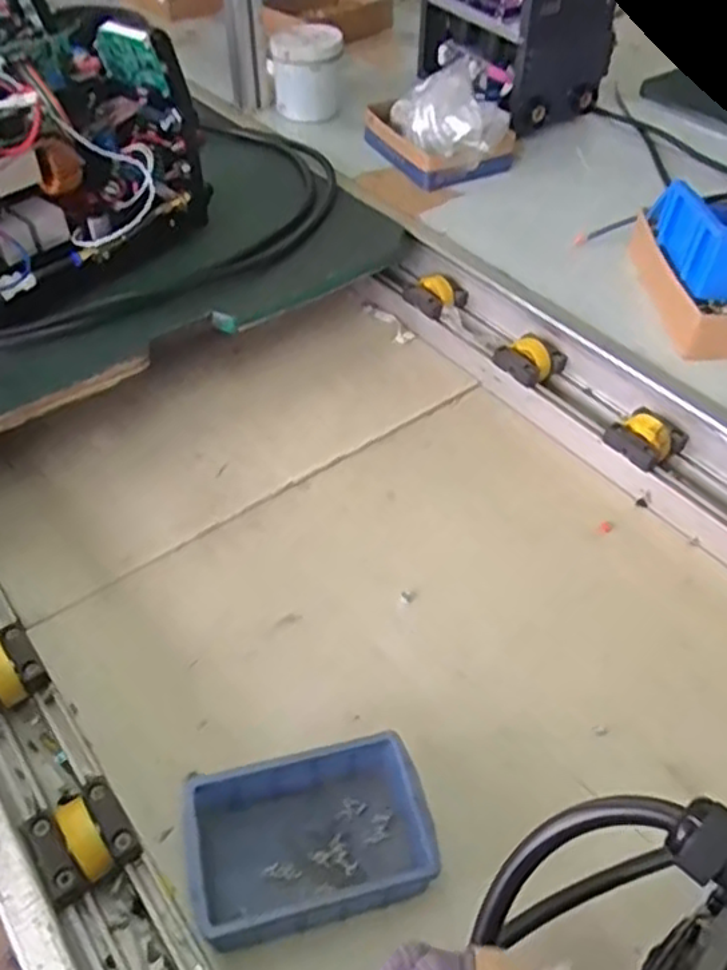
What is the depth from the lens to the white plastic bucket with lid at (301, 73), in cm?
107.4
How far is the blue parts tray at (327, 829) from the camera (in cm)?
48.2
